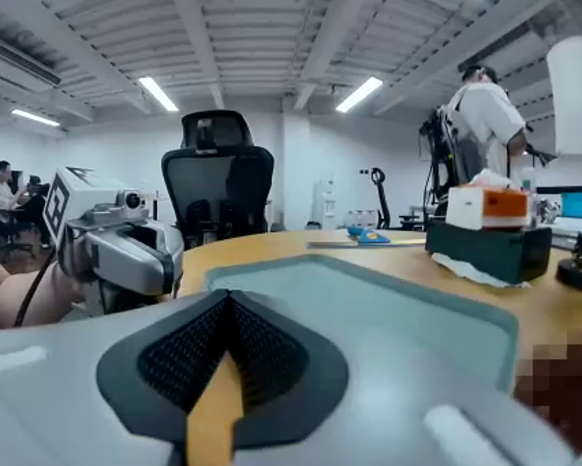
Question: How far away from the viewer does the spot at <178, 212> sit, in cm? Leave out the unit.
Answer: 89

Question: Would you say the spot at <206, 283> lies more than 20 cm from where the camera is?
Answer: Yes.

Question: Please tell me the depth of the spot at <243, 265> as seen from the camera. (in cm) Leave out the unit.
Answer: 35

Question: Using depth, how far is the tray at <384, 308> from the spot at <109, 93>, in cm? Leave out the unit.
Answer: 479

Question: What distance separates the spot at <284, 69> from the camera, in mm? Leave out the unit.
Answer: 2751

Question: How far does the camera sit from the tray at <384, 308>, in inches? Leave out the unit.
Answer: 10

